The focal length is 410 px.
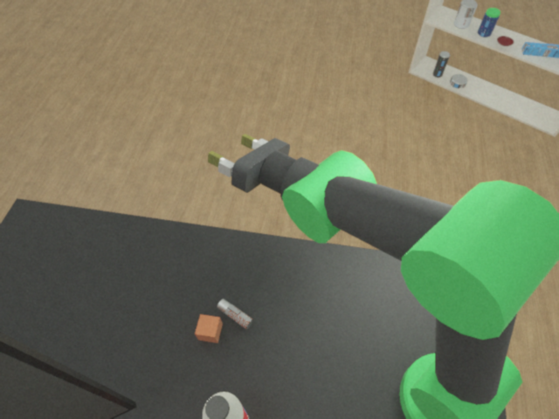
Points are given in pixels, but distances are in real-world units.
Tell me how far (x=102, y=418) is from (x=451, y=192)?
5.388ft

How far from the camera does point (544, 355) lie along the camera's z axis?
55.84 inches

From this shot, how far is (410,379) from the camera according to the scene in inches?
26.34

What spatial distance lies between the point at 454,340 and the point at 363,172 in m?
0.279

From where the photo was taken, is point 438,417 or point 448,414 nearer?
point 448,414

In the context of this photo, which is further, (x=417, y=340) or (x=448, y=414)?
(x=417, y=340)

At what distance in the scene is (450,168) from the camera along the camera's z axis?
1888 millimetres

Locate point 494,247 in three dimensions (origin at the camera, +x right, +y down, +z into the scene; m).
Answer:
(0.184, 0.032, 0.348)

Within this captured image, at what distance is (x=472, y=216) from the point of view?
374mm

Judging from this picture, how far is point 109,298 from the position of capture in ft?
2.606

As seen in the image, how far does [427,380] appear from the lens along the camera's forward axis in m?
0.574

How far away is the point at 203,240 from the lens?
2.827 feet

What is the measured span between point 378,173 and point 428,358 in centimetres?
128.0

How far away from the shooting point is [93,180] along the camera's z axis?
188.8 centimetres

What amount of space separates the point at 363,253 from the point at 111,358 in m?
0.517

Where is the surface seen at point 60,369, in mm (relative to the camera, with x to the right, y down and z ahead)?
(-214, 157, 400)

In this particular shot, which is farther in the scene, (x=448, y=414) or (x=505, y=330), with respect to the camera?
(x=448, y=414)
